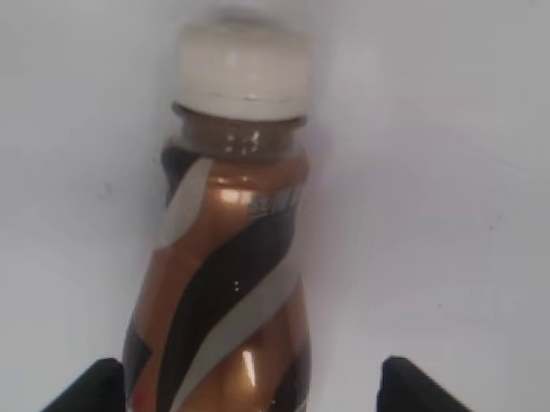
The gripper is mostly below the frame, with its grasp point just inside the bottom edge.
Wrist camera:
<question>Give the along-axis distance from the fingertip plane to the white cap.
[A] 2.6 cm [B] 5.3 cm</question>
<answer>[A] 2.6 cm</answer>
<question>Alignment to the white cap, two components please: lateral and vertical.
[A] 0.2 cm to the left and 6.8 cm up [B] 0.2 cm to the left and 6.8 cm down</question>
<answer>[A] 0.2 cm to the left and 6.8 cm up</answer>
